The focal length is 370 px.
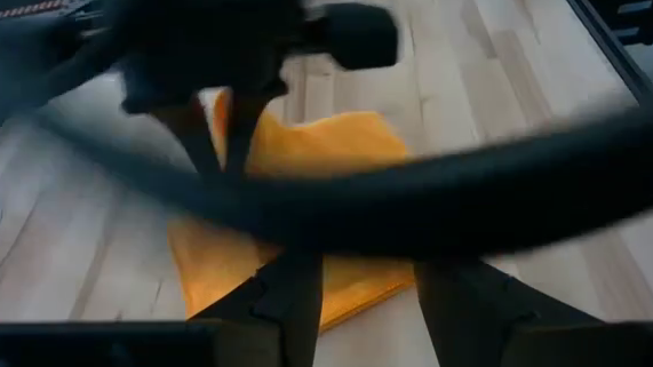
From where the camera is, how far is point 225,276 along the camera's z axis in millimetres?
293

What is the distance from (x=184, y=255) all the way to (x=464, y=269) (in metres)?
0.281

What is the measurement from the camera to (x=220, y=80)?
0.535ft

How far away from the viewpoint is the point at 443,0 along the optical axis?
0.461 m

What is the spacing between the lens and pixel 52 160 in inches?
16.84

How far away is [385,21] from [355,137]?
166mm

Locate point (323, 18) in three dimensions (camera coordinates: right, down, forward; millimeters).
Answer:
(-2, -78, 174)

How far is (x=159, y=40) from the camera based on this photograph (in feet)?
0.491

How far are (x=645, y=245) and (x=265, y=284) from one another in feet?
0.956

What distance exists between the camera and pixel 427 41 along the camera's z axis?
0.419 m

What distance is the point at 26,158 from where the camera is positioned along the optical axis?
438 millimetres

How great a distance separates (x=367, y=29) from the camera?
172 mm

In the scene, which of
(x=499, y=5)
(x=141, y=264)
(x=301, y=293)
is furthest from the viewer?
(x=499, y=5)

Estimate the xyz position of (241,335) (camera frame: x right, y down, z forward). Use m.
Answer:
(-0.010, 0.017, 0.042)

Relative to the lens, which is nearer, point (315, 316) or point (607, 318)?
point (315, 316)

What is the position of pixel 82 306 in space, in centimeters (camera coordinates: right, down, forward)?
(-20.1, 10.2, 30.8)

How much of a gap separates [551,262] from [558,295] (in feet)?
0.077

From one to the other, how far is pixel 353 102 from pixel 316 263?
31.7cm

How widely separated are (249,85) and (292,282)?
118mm

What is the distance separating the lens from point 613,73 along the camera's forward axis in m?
0.339

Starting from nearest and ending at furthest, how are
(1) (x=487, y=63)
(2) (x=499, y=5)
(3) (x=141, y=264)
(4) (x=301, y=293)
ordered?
(4) (x=301, y=293) → (3) (x=141, y=264) → (1) (x=487, y=63) → (2) (x=499, y=5)

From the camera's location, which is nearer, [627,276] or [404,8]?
[627,276]

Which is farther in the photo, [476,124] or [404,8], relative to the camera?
[404,8]
